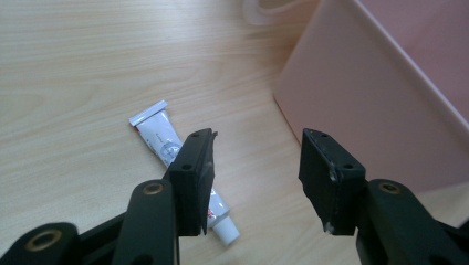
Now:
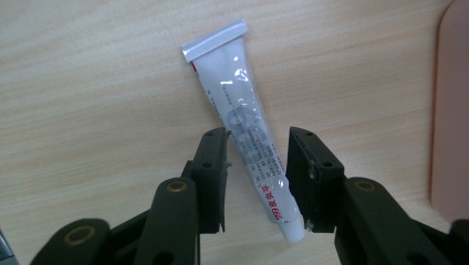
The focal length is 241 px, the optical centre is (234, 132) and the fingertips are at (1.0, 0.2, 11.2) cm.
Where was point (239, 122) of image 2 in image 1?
[169, 151]
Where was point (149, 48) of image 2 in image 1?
[107, 125]
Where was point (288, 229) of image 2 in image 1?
[219, 228]
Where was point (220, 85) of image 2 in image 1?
[154, 134]
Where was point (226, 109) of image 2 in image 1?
[159, 145]
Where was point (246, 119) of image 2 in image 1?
[173, 149]
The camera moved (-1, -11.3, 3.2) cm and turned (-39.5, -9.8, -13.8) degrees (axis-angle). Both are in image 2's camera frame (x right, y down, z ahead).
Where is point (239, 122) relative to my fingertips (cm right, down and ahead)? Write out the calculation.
Match in image 1: (169, 151)
Lens distortion: small
Corrected for the turn = (169, 151) rotated by (39.5, 9.8, 13.8) degrees = (223, -49)
Disparity in y = -49 - 122 = -171 px
Pixels from centre = -49 - 132 = -181 px
Depth = (focal length * move down - pixels from centre * move ahead) / disparity = (241 * (-11.3) - (-181) * 3.2) / (-171) = (-2723.3 - (-579.2)) / (-171) = -2144.1 / (-171) = 12.5 cm
Right of the camera = (x - centre x) * depth / focal length = (239 - 234) * 12.5 / 241 = 0.3 cm
Down from the camera = (y - centre y) * depth / focal length = (122 - 132) * 12.5 / 241 = -0.5 cm
From the fingertips = (right, down, depth) - fingertips = (0.3, -0.5, 12.5) - (1.0, 0.2, 11.2) = (-0.7, -0.7, 1.3) cm
Between the fingers? no
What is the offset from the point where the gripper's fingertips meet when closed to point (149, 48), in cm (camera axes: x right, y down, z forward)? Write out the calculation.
Match in image 1: (107, 125)
Lens distortion: small
Corrected for the turn = (107, 125) rotated by (39.5, 9.8, 13.8) degrees = (152, -107)
Disparity in y = -107 - 48 = -155 px
Pixels from centre = -107 - 132 = -239 px
Depth = (focal length * move down - pixels from centre * move ahead) / disparity = (241 * (-11.3) - (-239) * 3.2) / (-155) = (-2723.3 - (-764.8)) / (-155) = -1958.5 / (-155) = 12.6 cm
Right of the camera = (x - centre x) * depth / focal length = (149 - 234) * 12.6 / 241 = -4.4 cm
Down from the camera = (y - centre y) * depth / focal length = (48 - 132) * 12.6 / 241 = -4.4 cm
From the fingertips = (right, down, depth) - fingertips = (-4.4, -4.4, 12.6) - (1.0, 0.2, 11.2) = (-5.4, -4.6, 1.4) cm
Between the fingers? no
